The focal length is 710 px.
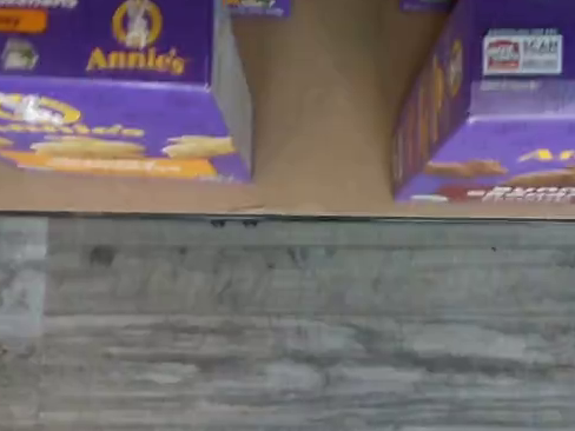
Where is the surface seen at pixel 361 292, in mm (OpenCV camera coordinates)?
(52, 54, 495)

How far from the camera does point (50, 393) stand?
49.0cm

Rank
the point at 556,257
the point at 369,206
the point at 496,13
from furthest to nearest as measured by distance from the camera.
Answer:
the point at 556,257 > the point at 369,206 > the point at 496,13

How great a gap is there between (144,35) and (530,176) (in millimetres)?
186

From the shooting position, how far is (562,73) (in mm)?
231

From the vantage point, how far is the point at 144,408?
1.600ft

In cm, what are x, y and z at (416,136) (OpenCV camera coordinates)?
(6.2, -3.8, 34.0)

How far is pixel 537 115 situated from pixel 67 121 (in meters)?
0.175

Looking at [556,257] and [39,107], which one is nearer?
[39,107]

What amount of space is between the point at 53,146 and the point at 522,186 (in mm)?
226

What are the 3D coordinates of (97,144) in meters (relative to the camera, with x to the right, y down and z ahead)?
(-0.084, -0.032, 0.320)

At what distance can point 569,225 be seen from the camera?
496 millimetres

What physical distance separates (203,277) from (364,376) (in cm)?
13.2

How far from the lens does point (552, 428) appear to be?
18.93 inches

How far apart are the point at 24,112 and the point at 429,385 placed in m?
0.331

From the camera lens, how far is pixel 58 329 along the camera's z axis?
495 mm

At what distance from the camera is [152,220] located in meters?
0.502

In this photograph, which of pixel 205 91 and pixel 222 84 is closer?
pixel 205 91

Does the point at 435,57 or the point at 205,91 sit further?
the point at 435,57

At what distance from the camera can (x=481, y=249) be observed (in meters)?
0.497

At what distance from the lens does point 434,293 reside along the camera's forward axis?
494 mm

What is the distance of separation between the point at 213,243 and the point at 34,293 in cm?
12.7

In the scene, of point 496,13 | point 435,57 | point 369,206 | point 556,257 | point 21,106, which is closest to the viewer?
point 496,13
